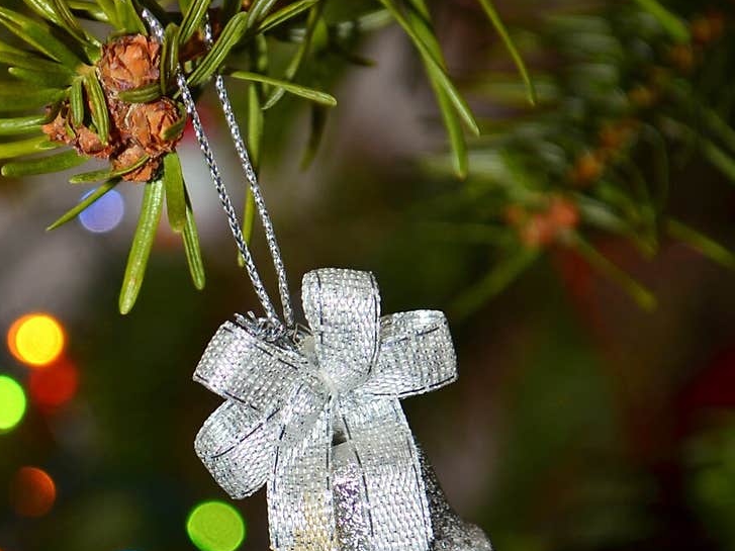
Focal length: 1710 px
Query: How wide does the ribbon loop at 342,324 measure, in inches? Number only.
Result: 0.3
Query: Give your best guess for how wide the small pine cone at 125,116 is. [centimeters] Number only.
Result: 1.4
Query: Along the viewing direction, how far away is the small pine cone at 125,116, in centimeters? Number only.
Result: 17.3
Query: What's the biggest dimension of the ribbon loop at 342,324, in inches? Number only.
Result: 0.5
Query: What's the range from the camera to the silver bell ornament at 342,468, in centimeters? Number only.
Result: 19.8
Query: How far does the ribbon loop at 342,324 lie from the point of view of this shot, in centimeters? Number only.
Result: 19.8
